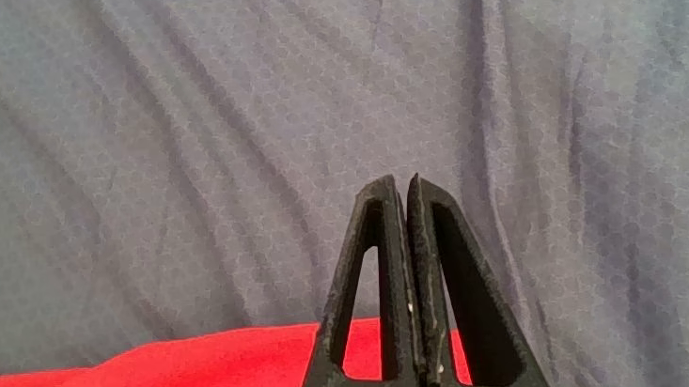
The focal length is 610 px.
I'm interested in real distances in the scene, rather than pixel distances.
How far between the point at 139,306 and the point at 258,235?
0.205 ft

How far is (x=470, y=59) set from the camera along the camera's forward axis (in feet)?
0.974

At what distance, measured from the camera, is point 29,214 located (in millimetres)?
292

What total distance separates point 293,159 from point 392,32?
0.082 m

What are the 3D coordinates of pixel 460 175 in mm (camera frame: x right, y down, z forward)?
(53, -8, 279)

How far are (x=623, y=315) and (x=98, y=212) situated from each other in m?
0.239

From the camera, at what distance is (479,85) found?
292mm

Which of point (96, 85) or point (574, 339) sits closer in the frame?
point (574, 339)

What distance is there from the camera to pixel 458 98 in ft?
0.959

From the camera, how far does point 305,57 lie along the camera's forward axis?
30.7 cm

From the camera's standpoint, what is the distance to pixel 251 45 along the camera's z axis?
312 mm

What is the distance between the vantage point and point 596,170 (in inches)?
10.52

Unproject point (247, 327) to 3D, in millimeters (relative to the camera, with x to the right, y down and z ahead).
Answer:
(-43, 59, 265)

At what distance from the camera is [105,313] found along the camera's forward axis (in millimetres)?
274

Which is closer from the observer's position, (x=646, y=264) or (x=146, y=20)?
(x=646, y=264)

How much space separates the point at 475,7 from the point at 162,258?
195mm

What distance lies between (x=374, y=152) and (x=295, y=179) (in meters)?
0.039

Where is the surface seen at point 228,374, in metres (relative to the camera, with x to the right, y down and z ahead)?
(-0.048, 0.075, 0.248)

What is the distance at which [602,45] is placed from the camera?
288mm

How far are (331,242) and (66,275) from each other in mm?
125

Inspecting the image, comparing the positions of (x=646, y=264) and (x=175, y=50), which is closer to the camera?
(x=646, y=264)
